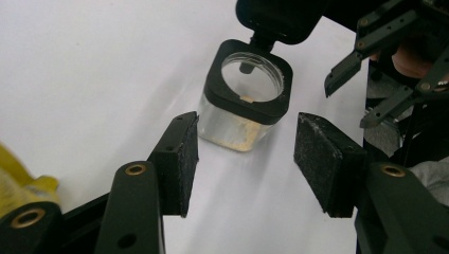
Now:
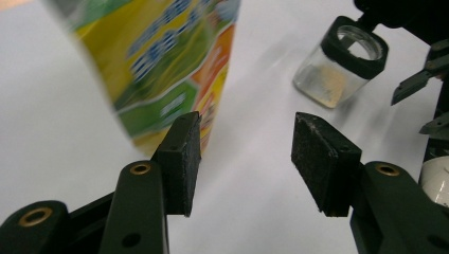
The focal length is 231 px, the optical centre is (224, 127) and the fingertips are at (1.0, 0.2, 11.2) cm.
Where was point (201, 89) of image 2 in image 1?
out of view
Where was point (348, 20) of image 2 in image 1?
[239, 43]
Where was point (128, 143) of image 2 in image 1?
out of view
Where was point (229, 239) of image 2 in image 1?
out of view
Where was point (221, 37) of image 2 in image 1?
out of view
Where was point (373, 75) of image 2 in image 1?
[276, 120]
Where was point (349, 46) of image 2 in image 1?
[250, 72]
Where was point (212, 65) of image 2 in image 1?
out of view
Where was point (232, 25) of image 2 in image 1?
out of view
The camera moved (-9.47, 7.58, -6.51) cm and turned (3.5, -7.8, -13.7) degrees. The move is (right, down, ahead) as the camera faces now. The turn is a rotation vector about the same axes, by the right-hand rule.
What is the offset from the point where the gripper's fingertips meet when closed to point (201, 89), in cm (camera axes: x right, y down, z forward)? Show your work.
Same point in image 1: out of view, so can't triangulate
Depth ≈ 14.8 cm
Right of the camera = (x − centre x) × depth ÷ focal length = (201 − 224) × 14.8 ÷ 231 = -1.5 cm
Down from the camera = (y − centre y) × depth ÷ focal length = (89 − 127) × 14.8 ÷ 231 = -2.4 cm
Offset = (right, down, depth) − fingertips = (-1.5, -2.4, 14.8) − (1.0, 0.2, 11.2) = (-2.5, -2.6, 3.6) cm
Would the fingertips close on that exact spot? no
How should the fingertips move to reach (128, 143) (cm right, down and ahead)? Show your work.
Same point in image 1: out of view, so can't triangulate
Depth ≈ 22.1 cm
Right of the camera = (x − centre x) × depth ÷ focal length = (128 − 224) × 22.1 ÷ 231 = -9.2 cm
Down from the camera = (y − centre y) × depth ÷ focal length = (143 − 127) × 22.1 ÷ 231 = 1.5 cm
Offset = (right, down, depth) − fingertips = (-9.2, 1.5, 22.1) − (1.0, 0.2, 11.2) = (-10.2, 1.3, 10.9) cm
Would the fingertips close on that exact spot? no
